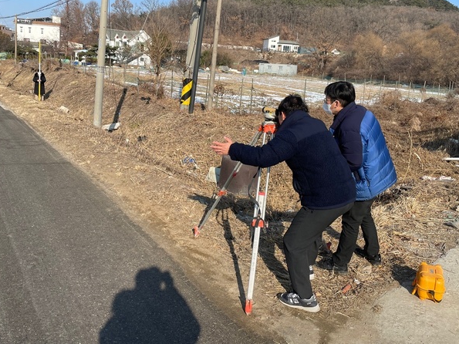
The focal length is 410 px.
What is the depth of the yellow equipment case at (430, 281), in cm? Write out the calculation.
Edges: (433, 264), (426, 299)
Real size ~ 31.0 cm
Size in pixels = sqrt((433 - 426)**2 + (299 - 264)**2) = 36 px
Distance from the camera = focal length * real size / size in pixels = 410 * 31.0 / 36 = 353.1 cm
